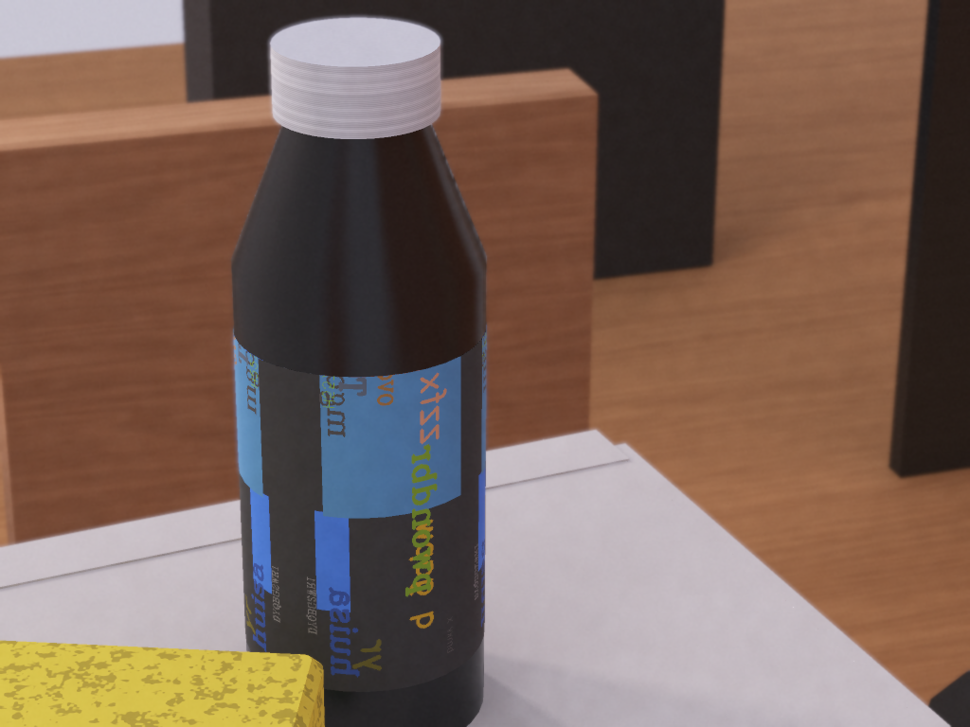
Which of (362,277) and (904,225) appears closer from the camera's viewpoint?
(362,277)

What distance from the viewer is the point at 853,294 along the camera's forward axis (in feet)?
12.538

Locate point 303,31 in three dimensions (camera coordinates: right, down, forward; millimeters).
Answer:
(-32, -59, 430)

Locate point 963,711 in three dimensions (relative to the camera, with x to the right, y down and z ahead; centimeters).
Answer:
(15.0, 10.9, 75.6)

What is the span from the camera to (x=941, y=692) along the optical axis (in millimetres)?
760

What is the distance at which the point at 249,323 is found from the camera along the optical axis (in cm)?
43.3

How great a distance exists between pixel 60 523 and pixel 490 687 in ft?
4.720

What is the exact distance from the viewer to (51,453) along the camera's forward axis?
185.6cm

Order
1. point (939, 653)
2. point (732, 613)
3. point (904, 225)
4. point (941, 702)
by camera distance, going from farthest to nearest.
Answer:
point (904, 225) > point (939, 653) > point (941, 702) > point (732, 613)

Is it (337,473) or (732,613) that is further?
(732,613)

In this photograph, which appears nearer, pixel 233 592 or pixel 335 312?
pixel 335 312

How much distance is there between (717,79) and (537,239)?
1.938 meters

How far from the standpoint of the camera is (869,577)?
2.991 meters

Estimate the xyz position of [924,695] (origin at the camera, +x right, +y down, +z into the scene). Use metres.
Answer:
(0.499, 0.378, 2.744)

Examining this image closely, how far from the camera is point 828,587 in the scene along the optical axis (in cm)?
296.8

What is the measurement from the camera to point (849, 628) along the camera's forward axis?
9.446ft

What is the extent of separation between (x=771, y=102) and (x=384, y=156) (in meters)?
4.352

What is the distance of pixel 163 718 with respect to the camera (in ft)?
1.333

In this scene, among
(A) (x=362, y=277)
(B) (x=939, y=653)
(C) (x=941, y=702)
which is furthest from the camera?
(B) (x=939, y=653)

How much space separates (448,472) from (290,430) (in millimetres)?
30

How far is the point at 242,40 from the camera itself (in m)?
3.526

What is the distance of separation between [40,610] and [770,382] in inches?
120.05

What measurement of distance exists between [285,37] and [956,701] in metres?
0.411
